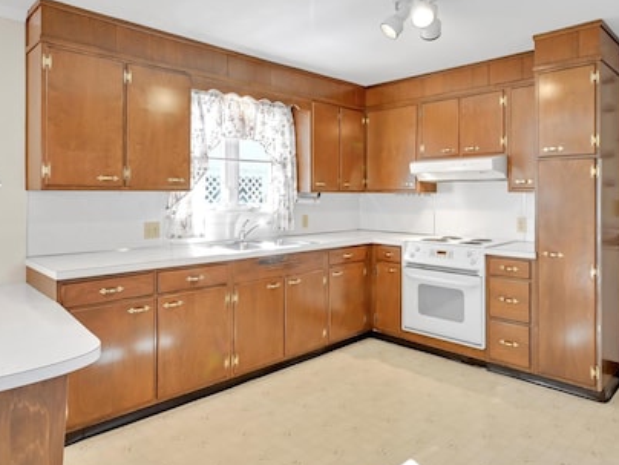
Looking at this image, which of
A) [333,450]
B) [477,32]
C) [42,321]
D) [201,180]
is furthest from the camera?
[201,180]

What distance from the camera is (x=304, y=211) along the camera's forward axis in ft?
15.4

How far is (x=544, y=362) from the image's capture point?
3397 millimetres

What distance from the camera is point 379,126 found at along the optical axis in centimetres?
473

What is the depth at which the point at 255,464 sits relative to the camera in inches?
99.8

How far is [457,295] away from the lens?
3.81 m

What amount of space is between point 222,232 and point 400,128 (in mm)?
1943

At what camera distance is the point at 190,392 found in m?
3.22

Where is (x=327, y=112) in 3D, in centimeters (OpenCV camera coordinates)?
(17, -114, 448)

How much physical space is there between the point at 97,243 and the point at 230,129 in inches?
51.4

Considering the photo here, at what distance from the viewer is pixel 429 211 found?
4.64 m

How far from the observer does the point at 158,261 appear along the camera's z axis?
2.99 metres

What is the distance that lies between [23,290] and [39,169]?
0.69 meters

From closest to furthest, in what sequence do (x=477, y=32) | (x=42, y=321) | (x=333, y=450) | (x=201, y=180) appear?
(x=42, y=321) → (x=333, y=450) → (x=477, y=32) → (x=201, y=180)

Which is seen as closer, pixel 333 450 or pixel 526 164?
pixel 333 450

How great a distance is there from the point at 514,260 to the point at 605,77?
1397 millimetres

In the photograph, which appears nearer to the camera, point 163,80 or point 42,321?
point 42,321

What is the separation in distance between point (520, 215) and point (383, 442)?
227 cm

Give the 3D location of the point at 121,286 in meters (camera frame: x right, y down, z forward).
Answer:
(-1.07, 0.29, 2.84)

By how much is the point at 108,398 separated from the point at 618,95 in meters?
3.88

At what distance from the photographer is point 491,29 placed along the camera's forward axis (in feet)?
10.1

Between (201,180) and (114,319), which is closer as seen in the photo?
(114,319)

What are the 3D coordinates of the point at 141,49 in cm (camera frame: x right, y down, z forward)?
(-111, -122, 316)
